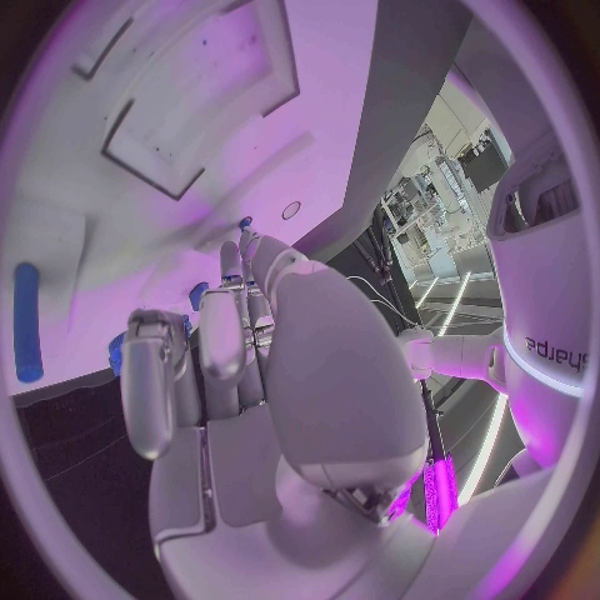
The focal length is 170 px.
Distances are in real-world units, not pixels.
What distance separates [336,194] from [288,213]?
0.278ft

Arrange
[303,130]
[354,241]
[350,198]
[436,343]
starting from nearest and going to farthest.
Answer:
[303,130] → [350,198] → [436,343] → [354,241]

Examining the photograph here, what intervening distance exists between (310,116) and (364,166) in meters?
0.135

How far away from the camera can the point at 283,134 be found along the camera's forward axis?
85 mm

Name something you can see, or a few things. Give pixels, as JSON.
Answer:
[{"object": "blue cylinder", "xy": [26, 320]}]

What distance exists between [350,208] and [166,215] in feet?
0.970

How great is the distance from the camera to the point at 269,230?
0.172m

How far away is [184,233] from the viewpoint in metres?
0.101

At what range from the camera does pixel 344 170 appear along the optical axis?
16.5 centimetres

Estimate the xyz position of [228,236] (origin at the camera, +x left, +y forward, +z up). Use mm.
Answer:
(57, 136, 43)

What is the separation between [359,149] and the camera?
143mm

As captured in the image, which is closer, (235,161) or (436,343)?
(235,161)

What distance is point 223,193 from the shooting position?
96 millimetres

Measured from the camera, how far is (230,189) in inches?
3.83

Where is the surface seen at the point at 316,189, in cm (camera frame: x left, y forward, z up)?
(-2.5, 16.6, 9.5)

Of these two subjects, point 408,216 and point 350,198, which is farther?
point 408,216

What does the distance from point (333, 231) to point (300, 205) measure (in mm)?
206

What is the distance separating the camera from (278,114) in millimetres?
71
